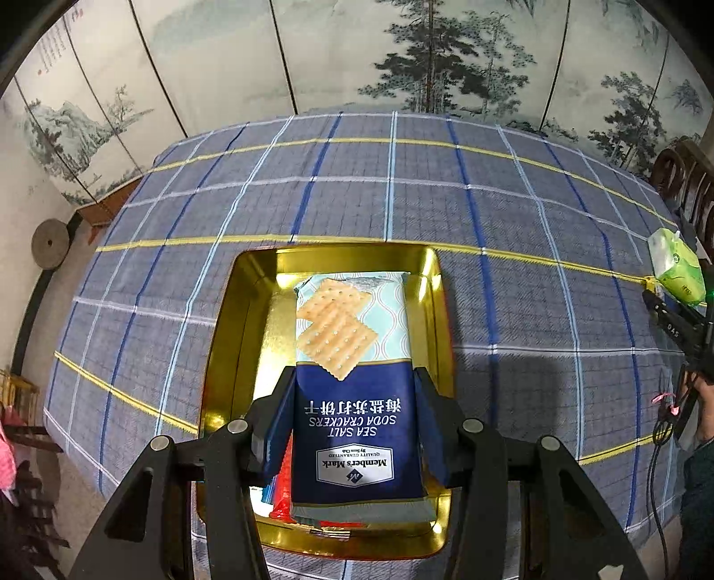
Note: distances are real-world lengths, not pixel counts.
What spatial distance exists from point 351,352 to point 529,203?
342 mm

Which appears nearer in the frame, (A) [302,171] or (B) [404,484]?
(B) [404,484]

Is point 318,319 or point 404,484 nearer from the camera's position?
point 404,484

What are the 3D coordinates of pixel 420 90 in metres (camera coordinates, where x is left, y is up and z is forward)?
(-0.218, 0.724, 0.709)

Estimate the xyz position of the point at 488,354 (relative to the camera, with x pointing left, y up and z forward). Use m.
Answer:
(-0.118, -0.045, 0.221)

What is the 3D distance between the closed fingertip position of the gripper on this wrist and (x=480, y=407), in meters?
0.135

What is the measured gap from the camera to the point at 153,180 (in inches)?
16.76

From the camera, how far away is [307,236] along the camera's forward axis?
29.8 cm

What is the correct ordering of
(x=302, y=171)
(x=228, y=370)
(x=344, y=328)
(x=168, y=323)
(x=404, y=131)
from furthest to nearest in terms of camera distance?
1. (x=404, y=131)
2. (x=302, y=171)
3. (x=168, y=323)
4. (x=228, y=370)
5. (x=344, y=328)

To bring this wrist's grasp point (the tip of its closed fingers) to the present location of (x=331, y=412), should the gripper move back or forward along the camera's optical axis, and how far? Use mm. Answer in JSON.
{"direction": "back", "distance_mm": 29}

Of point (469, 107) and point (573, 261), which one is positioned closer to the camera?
point (573, 261)

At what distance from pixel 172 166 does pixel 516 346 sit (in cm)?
67.3

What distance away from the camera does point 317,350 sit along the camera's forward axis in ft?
0.377

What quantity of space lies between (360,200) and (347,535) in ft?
1.114

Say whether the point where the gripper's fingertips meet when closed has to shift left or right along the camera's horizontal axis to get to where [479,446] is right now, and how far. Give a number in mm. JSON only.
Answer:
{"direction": "right", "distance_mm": 35}

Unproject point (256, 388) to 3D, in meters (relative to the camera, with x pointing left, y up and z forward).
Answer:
(0.087, -0.075, 0.223)

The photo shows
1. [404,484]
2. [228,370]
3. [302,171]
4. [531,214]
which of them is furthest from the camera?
[302,171]

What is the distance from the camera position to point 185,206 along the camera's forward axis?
35.7cm

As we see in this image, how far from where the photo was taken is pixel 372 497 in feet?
0.276

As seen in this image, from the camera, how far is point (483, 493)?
4.8 cm

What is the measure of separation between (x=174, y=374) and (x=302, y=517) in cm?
22.7

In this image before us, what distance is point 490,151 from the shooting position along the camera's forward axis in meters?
0.362

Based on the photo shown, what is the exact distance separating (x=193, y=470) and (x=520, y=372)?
0.246 meters

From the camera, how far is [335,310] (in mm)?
124

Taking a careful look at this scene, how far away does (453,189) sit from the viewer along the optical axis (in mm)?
319

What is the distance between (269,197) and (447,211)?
231 mm

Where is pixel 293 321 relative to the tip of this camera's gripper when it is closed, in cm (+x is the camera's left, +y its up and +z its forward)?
(5.8, 1.8, 12.0)
